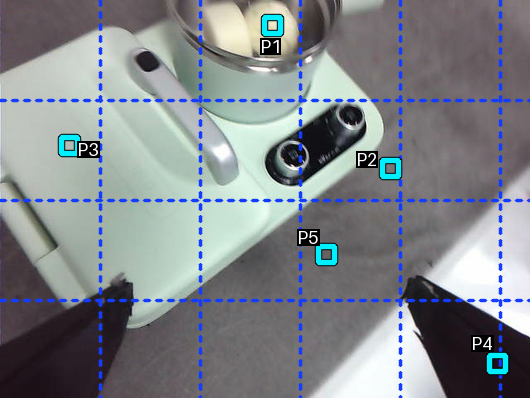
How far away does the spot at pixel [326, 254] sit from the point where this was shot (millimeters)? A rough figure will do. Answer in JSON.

{"value_mm": 428}

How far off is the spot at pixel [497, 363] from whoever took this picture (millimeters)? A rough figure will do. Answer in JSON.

{"value_mm": 80}

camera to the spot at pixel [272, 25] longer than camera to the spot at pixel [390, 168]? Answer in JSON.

{"value": false}

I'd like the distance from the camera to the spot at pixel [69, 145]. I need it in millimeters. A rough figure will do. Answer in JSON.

{"value_mm": 326}

